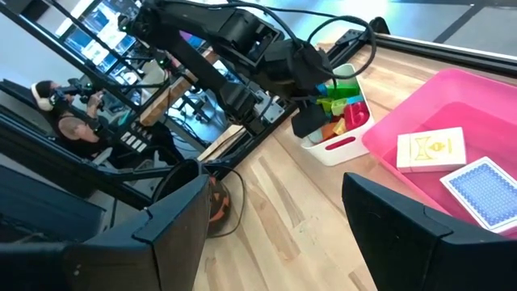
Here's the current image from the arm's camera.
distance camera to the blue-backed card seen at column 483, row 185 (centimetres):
34.2
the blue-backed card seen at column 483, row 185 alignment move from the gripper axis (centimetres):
28.6 to the right and 11.6 down
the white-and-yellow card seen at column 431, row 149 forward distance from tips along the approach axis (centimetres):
28.6
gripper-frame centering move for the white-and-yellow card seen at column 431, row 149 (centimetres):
26.3 to the right and 9.7 down
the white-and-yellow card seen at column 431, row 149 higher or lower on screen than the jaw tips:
higher
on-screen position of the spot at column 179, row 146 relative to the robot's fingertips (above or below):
above
